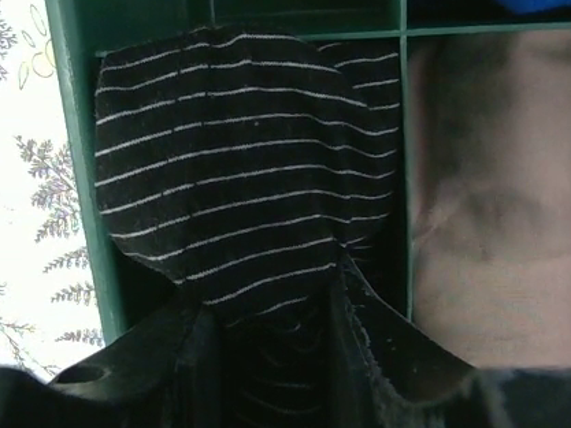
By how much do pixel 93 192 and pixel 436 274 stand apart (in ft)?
0.299

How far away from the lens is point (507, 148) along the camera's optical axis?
143 mm

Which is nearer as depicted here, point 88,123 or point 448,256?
point 88,123

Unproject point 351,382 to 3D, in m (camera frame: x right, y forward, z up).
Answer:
(0.009, 0.080, -0.022)

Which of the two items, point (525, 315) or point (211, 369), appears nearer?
point (211, 369)

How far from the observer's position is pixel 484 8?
0.401 ft

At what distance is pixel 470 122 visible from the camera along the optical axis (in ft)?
0.473

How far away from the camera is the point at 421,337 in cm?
9.0

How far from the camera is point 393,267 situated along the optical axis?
14.0 centimetres

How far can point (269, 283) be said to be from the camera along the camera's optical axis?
11.3cm

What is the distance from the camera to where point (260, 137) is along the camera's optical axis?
0.363ft

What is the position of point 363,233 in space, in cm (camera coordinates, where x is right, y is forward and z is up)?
(1.6, 12.4, -0.4)

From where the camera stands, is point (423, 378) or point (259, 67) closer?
point (423, 378)

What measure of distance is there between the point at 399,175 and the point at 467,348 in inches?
2.21

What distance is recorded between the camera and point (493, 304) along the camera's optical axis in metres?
0.153

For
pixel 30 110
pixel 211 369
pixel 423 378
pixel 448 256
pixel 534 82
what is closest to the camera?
pixel 423 378

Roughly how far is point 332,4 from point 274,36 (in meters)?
0.069

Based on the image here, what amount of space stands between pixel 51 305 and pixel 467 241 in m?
0.160

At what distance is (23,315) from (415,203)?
164mm

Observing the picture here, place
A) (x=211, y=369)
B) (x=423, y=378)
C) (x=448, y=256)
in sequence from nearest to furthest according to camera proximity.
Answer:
(x=423, y=378) → (x=211, y=369) → (x=448, y=256)

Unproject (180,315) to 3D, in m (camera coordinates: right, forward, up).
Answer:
(-0.018, 0.099, -0.017)

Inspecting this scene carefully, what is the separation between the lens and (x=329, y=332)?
4.37 inches

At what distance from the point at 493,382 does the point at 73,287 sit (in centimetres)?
21.3
